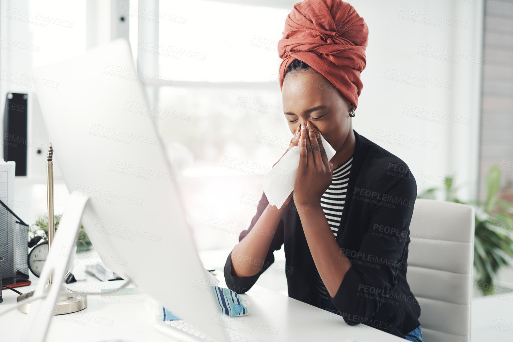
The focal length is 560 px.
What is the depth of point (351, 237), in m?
1.25
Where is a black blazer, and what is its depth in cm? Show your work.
Position in the image: (358, 244)
Edge pixels: (332, 302), (398, 157)
Size in pixels = sqrt((398 - 332)**2 + (302 - 157)**2) = 159 px
Actual size ~ 33.9 cm
Depth = focal length * actual size / size in pixels = 560 * 33.9 / 159 = 119.4 cm
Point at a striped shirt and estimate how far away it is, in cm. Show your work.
Position in the image: (334, 209)
Edge pixels: (318, 293), (351, 156)
Size in pixels = sqrt((351 - 318)**2 + (293 - 156)**2) = 141 px
Actual size ~ 33.1 cm
Depth = focal length * actual size / size in pixels = 560 * 33.1 / 141 = 131.5 cm
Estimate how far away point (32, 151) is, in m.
1.71
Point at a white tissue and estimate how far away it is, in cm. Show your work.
Position in the image: (287, 175)
Edge pixels: (266, 196), (323, 138)
Size in pixels = sqrt((323 - 266)**2 + (196 - 138)**2) = 81 px
Actual size ~ 17.4 cm
Depth = focal length * actual size / size in pixels = 560 * 17.4 / 81 = 120.3 cm
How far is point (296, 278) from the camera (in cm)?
132.9
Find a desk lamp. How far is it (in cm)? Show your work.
Position in the image: (65, 293)
Edge pixels: (49, 144), (60, 313)
Size in pixels = sqrt((60 - 49)**2 + (313 - 144)**2) = 169 px
Actual size ~ 33.6 cm
Depth = focal length * actual size / size in pixels = 560 * 33.6 / 169 = 111.3 cm
